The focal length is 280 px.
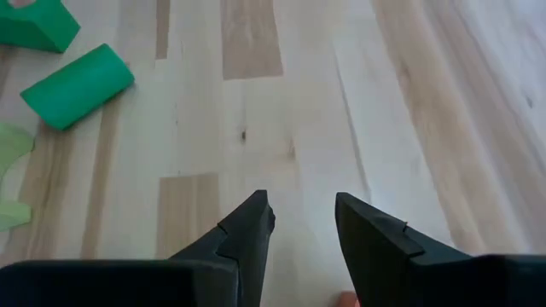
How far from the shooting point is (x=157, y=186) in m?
0.18

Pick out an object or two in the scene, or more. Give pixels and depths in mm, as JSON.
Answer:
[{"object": "green cylinder", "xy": [77, 85], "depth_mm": 177}, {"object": "green block", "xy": [38, 20], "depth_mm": 195}, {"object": "light-green arch", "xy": [10, 144], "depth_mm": 171}]

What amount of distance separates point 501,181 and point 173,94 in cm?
23.3

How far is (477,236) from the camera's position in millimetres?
166

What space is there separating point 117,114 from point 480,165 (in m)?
0.25

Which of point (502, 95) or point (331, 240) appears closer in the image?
point (331, 240)

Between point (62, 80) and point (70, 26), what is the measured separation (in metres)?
0.08

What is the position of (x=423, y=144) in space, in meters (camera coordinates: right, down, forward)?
(0.101, -0.008, 0.190)

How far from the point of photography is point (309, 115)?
0.650ft

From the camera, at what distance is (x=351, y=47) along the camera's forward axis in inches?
8.84

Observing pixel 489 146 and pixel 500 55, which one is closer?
pixel 489 146

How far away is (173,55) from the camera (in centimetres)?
21.8

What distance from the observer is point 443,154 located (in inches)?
7.37

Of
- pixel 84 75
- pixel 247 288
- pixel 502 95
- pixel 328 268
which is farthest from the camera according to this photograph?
pixel 502 95

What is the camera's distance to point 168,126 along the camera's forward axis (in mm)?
193

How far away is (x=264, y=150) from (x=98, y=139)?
4.49 inches

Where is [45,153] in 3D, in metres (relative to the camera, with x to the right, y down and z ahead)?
(-0.155, -0.002, 0.184)

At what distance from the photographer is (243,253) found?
0.06 metres
